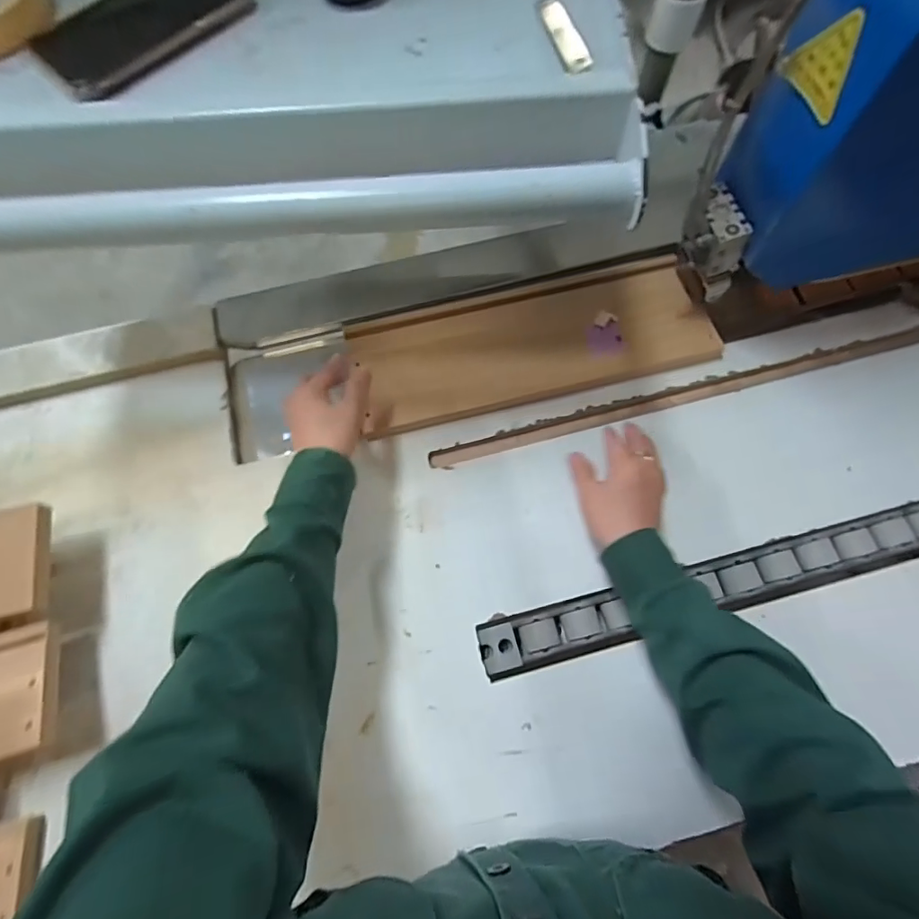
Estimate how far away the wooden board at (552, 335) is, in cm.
56.1
